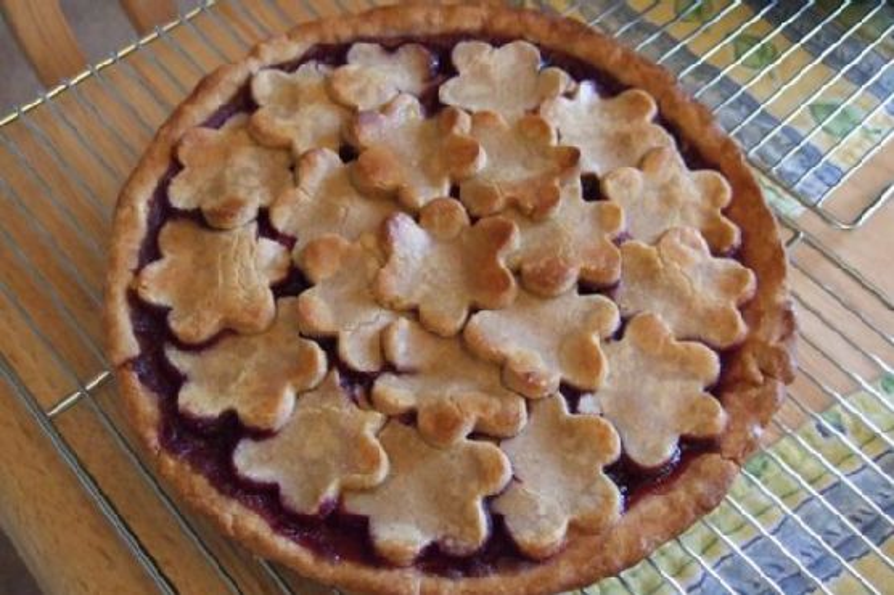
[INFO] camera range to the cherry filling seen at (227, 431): 71.1 centimeters
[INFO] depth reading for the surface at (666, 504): 69.9 centimeters
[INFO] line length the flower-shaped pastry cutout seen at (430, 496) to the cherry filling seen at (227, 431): 8.6 centimeters
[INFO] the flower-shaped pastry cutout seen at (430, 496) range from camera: 68.9 centimeters
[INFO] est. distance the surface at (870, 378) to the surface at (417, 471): 22.0 centimeters
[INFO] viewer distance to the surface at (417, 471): 69.5 centimeters
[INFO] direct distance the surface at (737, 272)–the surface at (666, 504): 10.7 centimeters
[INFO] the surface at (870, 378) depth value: 79.0 centimeters
